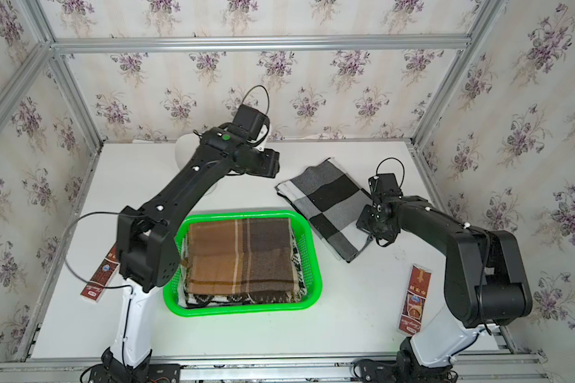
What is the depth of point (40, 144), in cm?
95.1
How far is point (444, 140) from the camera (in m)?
1.139
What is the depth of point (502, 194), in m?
0.895
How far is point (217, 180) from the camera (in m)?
0.624
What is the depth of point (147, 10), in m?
0.918
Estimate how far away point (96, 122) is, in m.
1.207
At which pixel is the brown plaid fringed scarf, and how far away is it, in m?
(255, 259), 0.841 m
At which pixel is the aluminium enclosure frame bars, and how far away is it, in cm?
(57, 46), 95.5 cm
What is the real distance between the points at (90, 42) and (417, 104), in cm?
106.5
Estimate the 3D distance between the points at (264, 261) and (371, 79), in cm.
68.4
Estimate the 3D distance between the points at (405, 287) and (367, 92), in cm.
62.7
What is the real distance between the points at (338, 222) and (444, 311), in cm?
44.6
